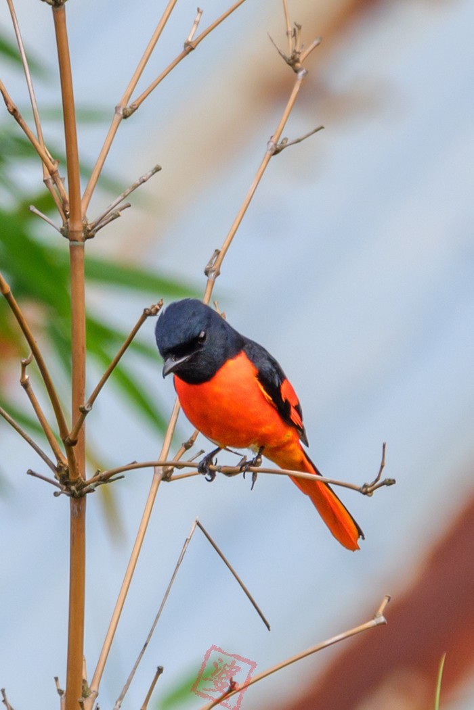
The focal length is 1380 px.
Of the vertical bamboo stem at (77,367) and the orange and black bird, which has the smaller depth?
the vertical bamboo stem
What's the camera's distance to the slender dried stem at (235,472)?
about 63.7 cm
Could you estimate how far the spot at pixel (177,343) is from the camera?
about 76.2 cm
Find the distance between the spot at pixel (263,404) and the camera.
about 85.0 cm
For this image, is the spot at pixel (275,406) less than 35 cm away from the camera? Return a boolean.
false
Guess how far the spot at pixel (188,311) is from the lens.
about 76.5 cm
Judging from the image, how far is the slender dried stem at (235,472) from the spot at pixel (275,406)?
about 23.0 cm
